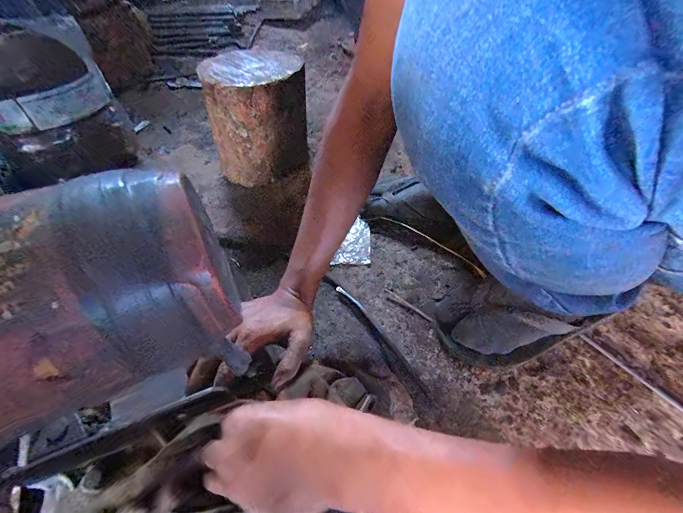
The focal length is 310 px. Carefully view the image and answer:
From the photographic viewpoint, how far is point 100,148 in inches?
27.68

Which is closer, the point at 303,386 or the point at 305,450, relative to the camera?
the point at 305,450

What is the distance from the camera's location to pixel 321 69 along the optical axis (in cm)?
109.1

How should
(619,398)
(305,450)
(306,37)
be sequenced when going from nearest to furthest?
(305,450)
(619,398)
(306,37)

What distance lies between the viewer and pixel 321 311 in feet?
1.534

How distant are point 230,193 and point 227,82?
0.669 ft

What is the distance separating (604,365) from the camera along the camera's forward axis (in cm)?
40.6

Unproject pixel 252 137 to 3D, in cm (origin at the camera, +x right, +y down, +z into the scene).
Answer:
(-16.5, -22.1, 58.1)

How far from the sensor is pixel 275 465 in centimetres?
20.2

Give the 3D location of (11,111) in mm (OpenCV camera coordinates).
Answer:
(-579, -255, 549)

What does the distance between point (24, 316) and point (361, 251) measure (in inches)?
17.71

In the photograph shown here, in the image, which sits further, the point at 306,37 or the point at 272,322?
the point at 306,37

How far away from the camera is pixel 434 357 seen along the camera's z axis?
1.377 feet

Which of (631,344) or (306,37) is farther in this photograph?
(306,37)

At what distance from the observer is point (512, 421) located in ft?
1.211

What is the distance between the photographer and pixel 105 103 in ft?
2.112

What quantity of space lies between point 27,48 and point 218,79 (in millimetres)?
396

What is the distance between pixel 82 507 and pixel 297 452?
0.741 feet

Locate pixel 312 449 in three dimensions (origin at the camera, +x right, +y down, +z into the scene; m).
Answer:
(-0.019, 0.124, 0.202)

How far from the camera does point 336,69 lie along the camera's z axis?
3.526ft

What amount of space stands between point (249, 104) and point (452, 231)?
407 millimetres

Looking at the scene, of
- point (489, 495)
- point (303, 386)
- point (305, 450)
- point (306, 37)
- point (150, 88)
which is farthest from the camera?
point (306, 37)

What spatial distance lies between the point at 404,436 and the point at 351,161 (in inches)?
11.04
